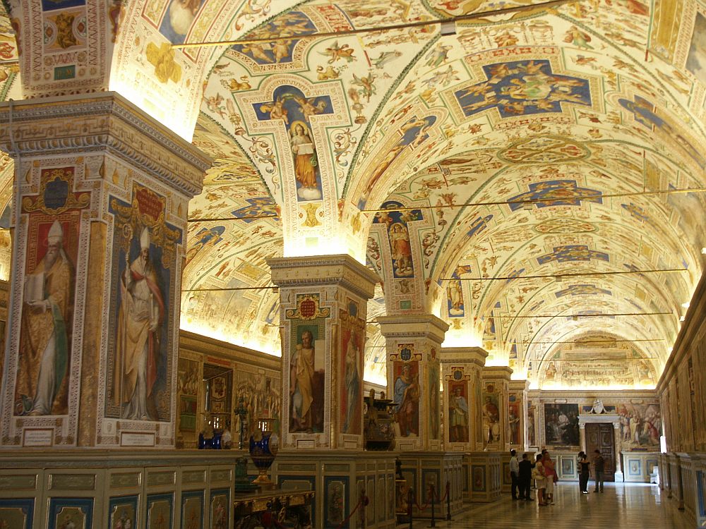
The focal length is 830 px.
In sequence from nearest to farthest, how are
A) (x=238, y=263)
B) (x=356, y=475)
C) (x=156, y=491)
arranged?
(x=156, y=491) < (x=356, y=475) < (x=238, y=263)

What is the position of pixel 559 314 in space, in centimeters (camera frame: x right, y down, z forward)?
(991, 242, 3981)

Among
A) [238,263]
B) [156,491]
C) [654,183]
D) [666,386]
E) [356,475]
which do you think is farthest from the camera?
[666,386]

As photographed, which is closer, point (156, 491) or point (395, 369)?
point (156, 491)

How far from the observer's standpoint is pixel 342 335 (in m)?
14.8

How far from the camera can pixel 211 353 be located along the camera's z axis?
86.6 ft

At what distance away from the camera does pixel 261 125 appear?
48.2ft

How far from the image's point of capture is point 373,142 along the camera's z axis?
15172 mm

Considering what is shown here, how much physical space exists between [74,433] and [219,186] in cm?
1422

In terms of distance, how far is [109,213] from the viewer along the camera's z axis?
8.28 m

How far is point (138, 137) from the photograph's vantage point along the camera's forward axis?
8695 mm

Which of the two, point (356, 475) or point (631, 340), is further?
point (631, 340)

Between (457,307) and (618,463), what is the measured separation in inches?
871

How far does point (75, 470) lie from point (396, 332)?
14.4 m

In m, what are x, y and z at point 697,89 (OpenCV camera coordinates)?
(5.17, -2.64, 12.47)

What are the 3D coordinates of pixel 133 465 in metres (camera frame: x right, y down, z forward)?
(-2.07, 1.90, 7.82)

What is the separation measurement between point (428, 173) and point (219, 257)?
371 inches

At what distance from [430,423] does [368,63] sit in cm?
1070

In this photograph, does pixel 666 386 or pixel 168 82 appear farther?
pixel 666 386

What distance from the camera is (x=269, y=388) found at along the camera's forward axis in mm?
30438

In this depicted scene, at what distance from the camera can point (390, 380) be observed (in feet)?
68.8

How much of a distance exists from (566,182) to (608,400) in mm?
27029

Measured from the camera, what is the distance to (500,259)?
2728 centimetres
